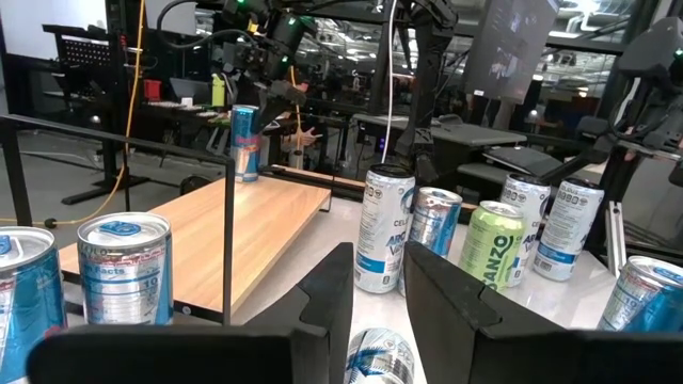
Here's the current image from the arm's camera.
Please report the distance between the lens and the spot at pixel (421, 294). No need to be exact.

0.09 m

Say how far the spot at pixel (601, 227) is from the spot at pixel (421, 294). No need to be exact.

0.75 m

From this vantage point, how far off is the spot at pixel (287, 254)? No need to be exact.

0.50 m

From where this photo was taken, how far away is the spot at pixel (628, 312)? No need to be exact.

0.29 m

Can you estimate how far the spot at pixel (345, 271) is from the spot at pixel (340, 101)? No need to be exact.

3.53 m

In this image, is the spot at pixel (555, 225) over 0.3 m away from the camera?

yes

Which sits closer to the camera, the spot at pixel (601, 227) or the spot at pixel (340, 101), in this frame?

the spot at pixel (601, 227)

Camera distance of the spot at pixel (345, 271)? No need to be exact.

0.08 m

